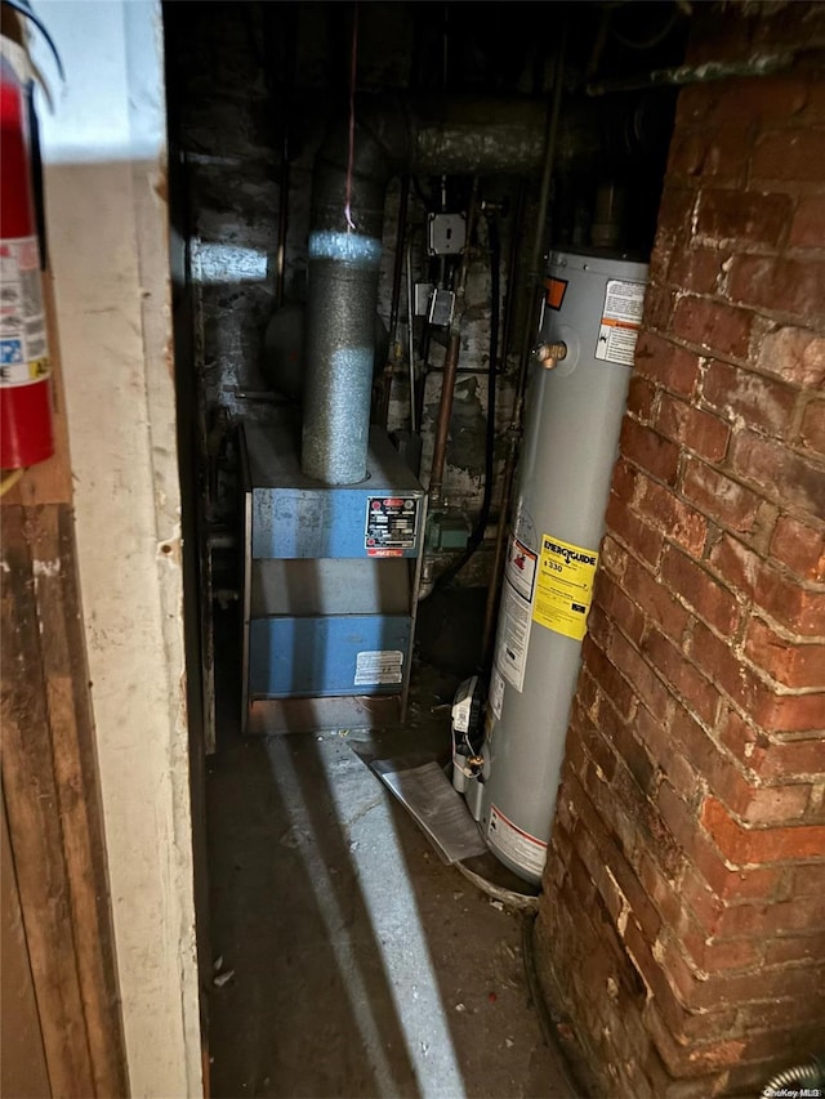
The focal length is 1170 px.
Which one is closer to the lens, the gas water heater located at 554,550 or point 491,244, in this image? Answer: gas water heater located at 554,550
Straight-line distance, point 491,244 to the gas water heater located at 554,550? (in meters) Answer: 1.28
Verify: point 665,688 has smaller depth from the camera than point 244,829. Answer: Yep
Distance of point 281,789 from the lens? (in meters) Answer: 3.15
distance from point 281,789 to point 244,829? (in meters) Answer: 0.18
